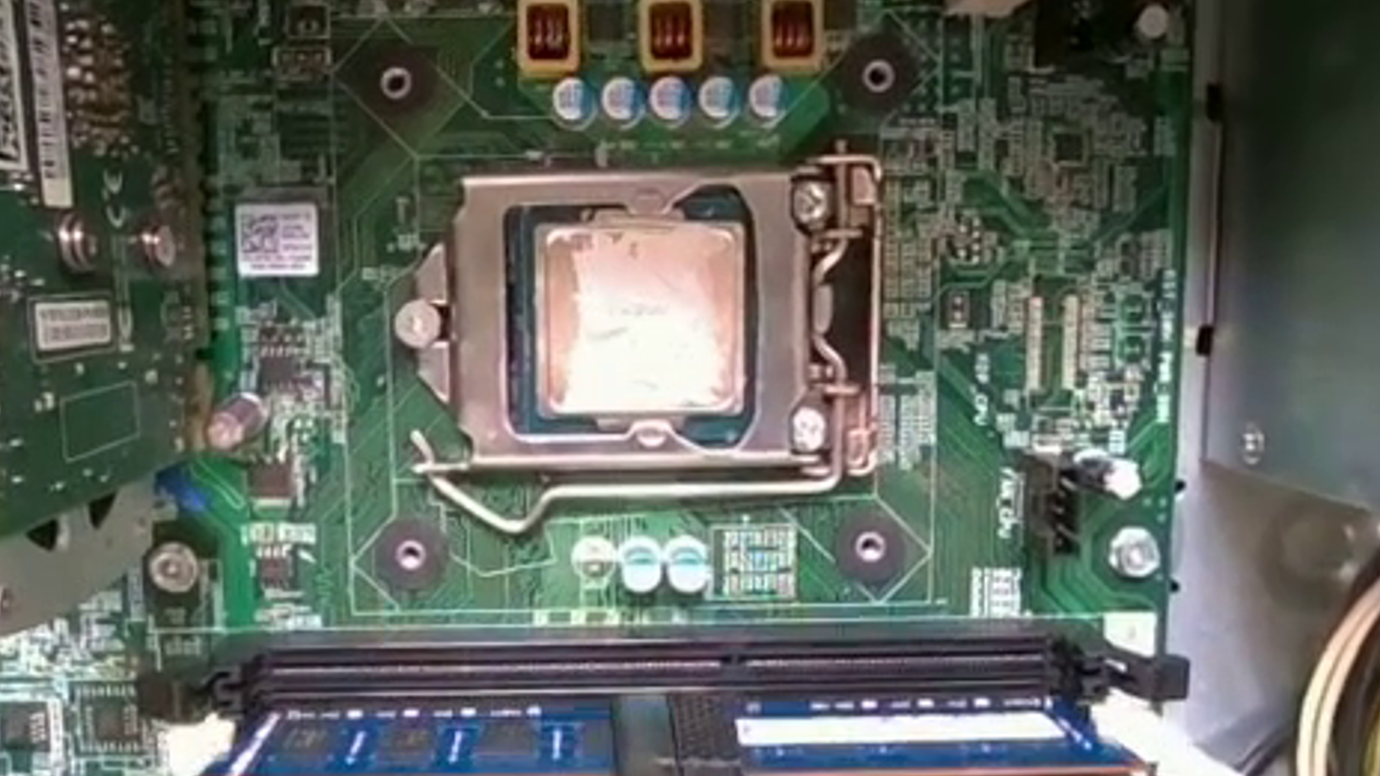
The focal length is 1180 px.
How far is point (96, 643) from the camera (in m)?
0.194
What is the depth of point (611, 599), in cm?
19.3
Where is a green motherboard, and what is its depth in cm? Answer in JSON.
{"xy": [405, 194], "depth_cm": 18.5}
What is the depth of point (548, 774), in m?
0.177
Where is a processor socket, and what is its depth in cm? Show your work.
Position in the image: (629, 334)
Endpoints: (415, 356), (879, 333)
Apparent size = sqrt((879 - 415)^2 + (356 - 333)^2) = 465 px
Real size: about 7.3 cm
Distance = focal length * real size / apparent size = 1180 * 7.3 / 465 = 18.5 cm
